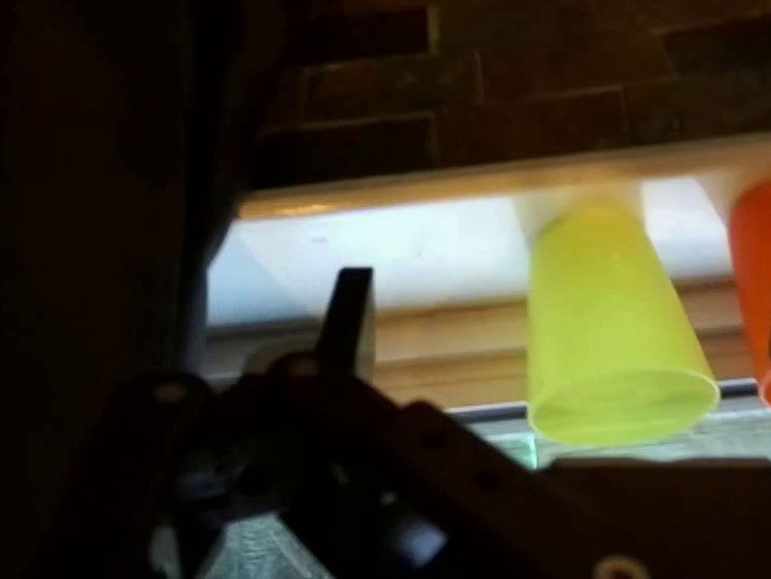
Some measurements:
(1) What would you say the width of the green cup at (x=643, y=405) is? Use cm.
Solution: Close to 6.9 cm.
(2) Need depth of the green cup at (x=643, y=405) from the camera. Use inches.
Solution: 12.7 in, roughly.
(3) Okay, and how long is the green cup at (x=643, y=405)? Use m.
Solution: Around 0.101 m long.
